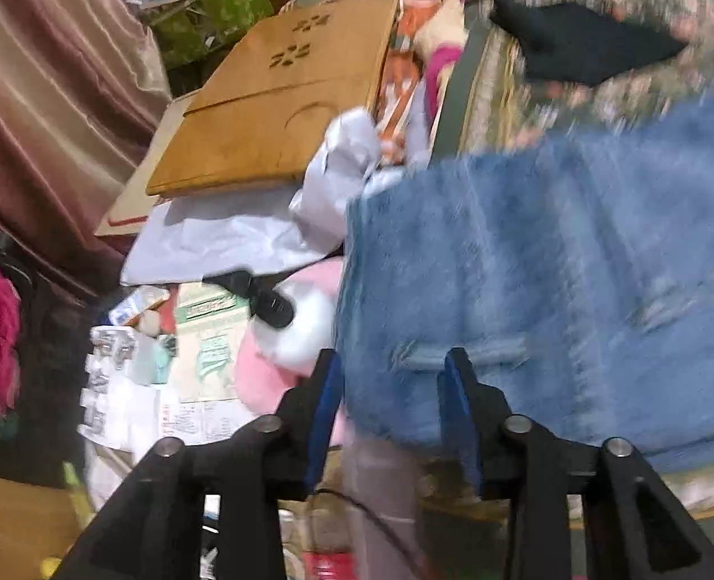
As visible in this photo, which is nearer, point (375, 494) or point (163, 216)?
point (375, 494)

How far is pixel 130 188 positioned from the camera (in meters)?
0.747

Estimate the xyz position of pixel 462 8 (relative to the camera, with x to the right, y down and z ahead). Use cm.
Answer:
(16.6, -47.6, 42.3)

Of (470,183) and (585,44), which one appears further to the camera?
(585,44)

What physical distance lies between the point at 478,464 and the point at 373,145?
340 mm

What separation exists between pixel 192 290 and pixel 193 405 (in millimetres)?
155

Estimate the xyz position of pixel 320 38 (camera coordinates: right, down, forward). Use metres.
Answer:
(-0.074, -0.429, 0.481)

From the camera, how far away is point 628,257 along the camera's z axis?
11.9cm

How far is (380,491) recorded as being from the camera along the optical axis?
0.245 metres

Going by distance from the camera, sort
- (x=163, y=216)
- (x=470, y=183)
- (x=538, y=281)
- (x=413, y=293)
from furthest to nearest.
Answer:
(x=163, y=216)
(x=470, y=183)
(x=413, y=293)
(x=538, y=281)

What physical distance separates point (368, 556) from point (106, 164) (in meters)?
1.357

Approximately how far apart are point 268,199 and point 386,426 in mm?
391

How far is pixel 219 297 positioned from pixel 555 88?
0.459 meters

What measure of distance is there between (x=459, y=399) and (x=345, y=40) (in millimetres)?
570

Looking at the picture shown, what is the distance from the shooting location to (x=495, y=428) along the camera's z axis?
0.243ft

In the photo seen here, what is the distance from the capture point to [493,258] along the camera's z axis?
15.7 centimetres

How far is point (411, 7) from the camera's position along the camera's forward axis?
0.607 m

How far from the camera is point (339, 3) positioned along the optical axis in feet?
1.812

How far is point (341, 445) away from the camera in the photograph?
11.56 inches

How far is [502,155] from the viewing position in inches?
7.40

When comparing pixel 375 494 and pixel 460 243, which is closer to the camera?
pixel 460 243

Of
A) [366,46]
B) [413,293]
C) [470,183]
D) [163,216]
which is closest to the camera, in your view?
[413,293]

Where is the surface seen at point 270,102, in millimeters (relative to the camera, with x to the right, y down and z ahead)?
(-127, -259, 425)
